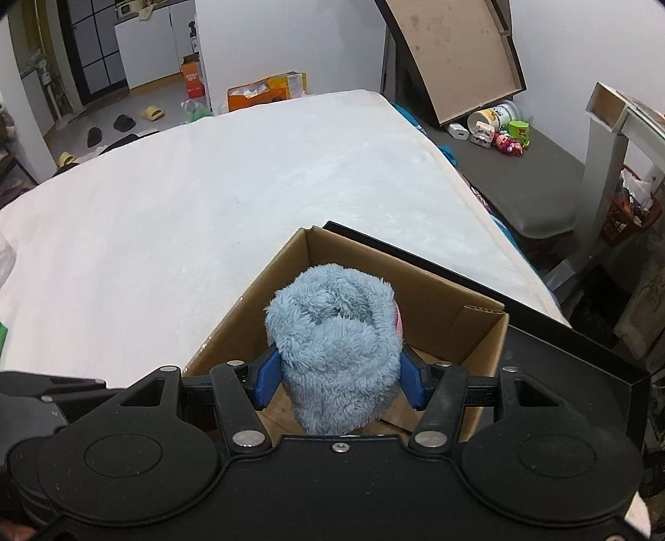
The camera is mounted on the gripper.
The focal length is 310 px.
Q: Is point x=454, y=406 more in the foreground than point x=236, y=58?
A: Yes
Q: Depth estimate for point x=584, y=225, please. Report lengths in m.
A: 0.374
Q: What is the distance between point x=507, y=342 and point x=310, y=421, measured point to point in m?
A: 0.224
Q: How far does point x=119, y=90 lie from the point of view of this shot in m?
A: 1.965
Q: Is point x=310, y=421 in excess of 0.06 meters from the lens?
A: Yes
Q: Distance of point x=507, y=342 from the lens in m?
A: 0.262
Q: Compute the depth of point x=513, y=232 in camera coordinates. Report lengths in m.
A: 0.389
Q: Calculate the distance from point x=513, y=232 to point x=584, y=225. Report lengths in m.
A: 0.141
